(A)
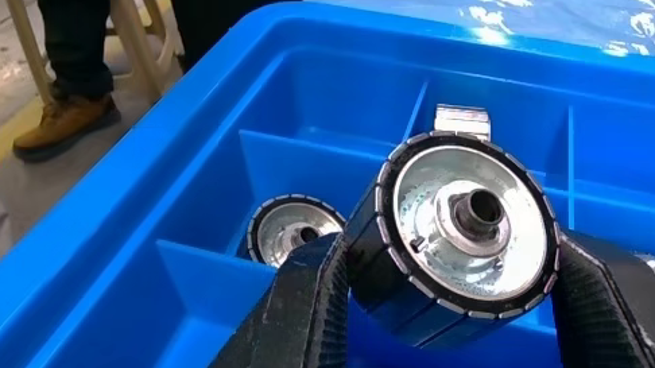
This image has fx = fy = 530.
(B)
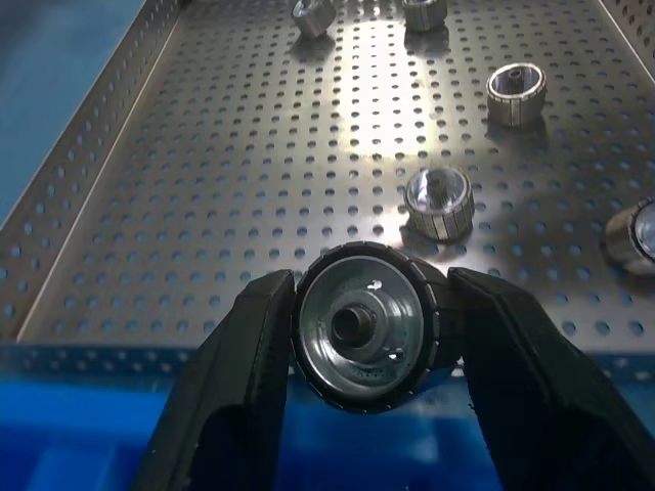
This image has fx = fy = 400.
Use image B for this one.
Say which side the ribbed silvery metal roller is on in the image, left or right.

right

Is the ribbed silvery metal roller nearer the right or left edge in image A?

right

